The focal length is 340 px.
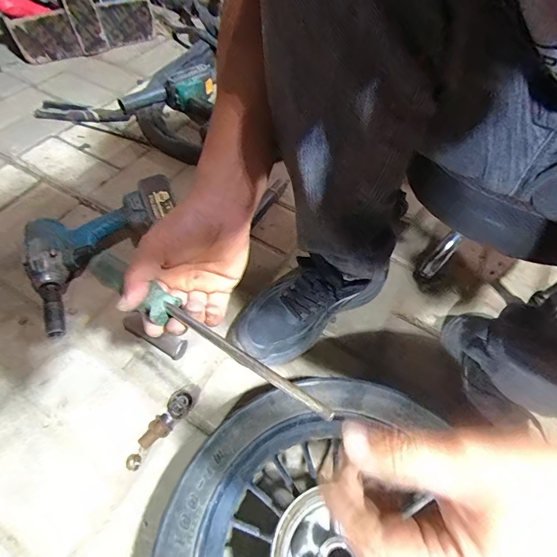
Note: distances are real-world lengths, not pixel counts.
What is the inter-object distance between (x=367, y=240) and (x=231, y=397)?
277mm

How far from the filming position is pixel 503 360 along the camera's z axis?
0.368 m

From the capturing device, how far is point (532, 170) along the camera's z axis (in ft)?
1.126

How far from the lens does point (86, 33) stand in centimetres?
86.7

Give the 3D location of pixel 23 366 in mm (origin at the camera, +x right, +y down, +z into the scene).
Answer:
(-354, 122, 470)

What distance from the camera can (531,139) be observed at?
0.318 metres

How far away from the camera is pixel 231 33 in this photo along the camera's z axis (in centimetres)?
30.3

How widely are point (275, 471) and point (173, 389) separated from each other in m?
0.171

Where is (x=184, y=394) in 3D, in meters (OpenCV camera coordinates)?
(-0.127, 0.156, 0.455)

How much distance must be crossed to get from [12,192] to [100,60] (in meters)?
0.471

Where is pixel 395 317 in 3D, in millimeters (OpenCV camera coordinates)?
(186, 63, 538)

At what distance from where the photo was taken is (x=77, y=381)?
0.465 meters

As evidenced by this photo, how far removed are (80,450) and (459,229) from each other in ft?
1.808

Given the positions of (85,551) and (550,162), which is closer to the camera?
(550,162)

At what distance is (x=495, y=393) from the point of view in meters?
0.376

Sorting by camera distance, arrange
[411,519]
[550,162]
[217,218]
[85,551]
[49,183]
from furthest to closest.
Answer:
1. [49,183]
2. [85,551]
3. [550,162]
4. [217,218]
5. [411,519]

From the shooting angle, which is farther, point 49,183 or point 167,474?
point 49,183

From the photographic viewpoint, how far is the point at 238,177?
28.8 centimetres

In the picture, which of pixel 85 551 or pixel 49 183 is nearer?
pixel 85 551

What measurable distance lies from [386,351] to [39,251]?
546mm

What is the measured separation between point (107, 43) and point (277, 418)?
105.9 centimetres

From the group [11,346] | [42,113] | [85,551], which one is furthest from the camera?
[42,113]

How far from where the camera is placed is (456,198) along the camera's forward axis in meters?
0.420
